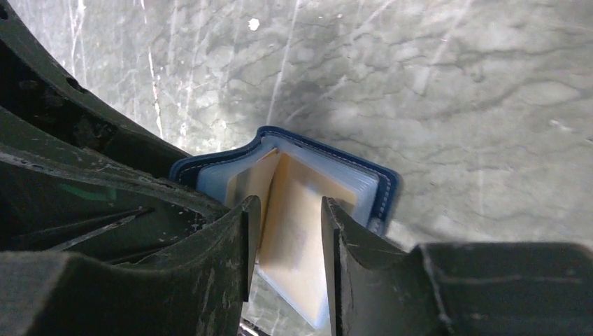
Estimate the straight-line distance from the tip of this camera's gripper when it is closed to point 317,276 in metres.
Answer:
0.051

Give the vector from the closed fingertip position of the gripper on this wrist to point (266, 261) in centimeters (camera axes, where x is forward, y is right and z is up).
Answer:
(4.7, -1.7, -4.3)

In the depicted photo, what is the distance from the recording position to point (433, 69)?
4.87 inches

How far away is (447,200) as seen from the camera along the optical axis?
0.133 meters

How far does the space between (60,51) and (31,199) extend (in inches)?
13.63

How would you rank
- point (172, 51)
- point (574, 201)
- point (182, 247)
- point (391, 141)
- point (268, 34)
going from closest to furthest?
point (182, 247) < point (574, 201) < point (391, 141) < point (268, 34) < point (172, 51)

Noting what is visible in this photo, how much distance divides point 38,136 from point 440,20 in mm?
146

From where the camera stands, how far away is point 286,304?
0.708 ft

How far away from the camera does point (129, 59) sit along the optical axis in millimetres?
262

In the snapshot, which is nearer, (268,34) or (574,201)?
(574,201)

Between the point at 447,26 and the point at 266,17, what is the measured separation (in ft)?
0.311

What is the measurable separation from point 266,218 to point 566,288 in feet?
0.548

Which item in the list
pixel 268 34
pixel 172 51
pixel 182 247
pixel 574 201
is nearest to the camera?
pixel 182 247

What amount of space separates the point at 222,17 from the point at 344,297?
0.177 m

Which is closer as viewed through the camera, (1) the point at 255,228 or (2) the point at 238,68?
(1) the point at 255,228

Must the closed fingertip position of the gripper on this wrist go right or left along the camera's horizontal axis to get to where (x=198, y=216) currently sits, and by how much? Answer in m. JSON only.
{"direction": "left", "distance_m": 0.036}

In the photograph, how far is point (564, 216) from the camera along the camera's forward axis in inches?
4.31

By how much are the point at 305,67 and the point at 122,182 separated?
0.102 m

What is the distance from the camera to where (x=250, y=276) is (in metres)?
0.125

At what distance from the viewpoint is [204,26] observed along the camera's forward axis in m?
0.197

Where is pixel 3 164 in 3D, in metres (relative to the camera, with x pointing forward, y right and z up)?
(0.092, -0.091, 0.001)

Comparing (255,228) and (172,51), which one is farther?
(172,51)

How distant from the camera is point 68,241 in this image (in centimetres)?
10.6

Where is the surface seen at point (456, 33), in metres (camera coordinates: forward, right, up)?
(0.116, 0.059, 0.051)

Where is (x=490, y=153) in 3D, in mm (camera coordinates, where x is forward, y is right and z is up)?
(119, 74, 5)

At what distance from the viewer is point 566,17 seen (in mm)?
97

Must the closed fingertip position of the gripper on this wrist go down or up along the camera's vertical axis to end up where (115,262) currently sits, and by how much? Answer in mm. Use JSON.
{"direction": "down", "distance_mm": 20}
